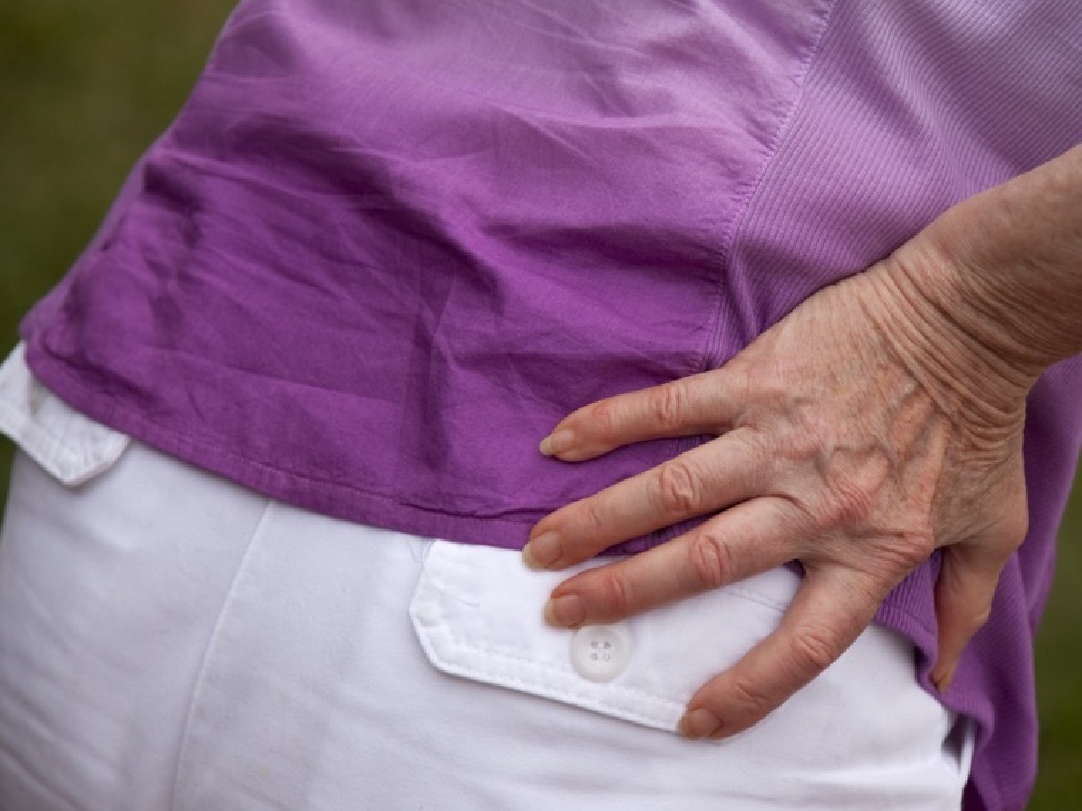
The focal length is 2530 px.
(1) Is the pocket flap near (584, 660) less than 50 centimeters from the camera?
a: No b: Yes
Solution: a
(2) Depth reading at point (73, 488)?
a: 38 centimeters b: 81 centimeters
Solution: b
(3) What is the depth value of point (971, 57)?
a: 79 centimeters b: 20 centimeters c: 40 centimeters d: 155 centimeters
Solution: a
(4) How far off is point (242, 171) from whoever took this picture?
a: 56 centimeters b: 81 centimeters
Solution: b
